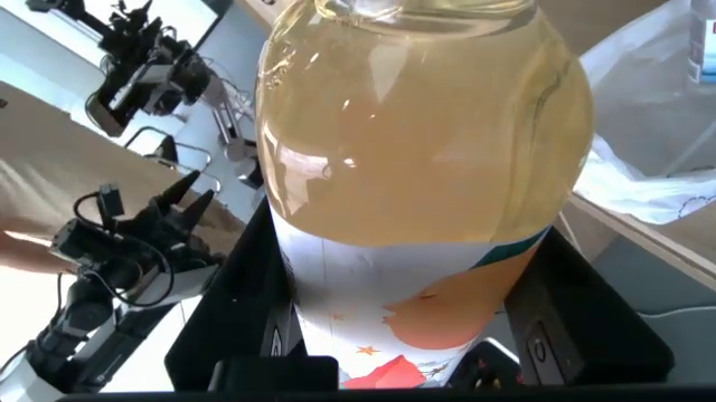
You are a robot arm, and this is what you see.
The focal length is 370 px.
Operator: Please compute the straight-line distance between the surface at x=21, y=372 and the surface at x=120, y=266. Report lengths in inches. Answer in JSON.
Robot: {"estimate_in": 7.9}
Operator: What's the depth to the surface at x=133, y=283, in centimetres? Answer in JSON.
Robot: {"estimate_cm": 53.5}
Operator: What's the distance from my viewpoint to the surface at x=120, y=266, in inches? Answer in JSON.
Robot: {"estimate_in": 20.6}
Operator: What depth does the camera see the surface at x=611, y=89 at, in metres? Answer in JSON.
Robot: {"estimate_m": 0.491}
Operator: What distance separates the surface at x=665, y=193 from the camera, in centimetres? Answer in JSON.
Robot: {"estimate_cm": 39.7}
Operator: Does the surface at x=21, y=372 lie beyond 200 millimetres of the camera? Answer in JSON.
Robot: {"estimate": true}
